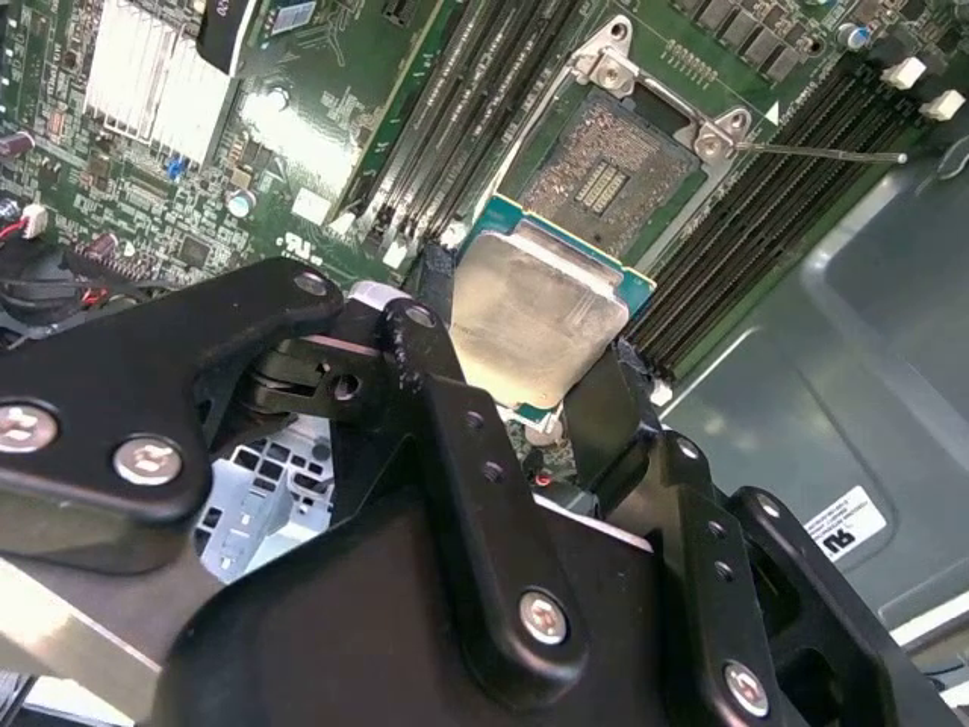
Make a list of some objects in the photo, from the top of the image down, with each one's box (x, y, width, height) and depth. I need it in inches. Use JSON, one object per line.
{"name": "green motherboard", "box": [0, 0, 969, 295], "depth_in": 9.0}
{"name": "black memory slot", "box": [424, 0, 150, 239], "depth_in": 8.3}
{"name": "silver heatsink", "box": [85, 0, 145, 164], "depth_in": 8.3}
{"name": "black memory slot", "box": [630, 59, 288, 309], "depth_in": 9.5}
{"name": "metal CPU socket", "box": [521, 91, 178, 168], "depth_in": 9.0}

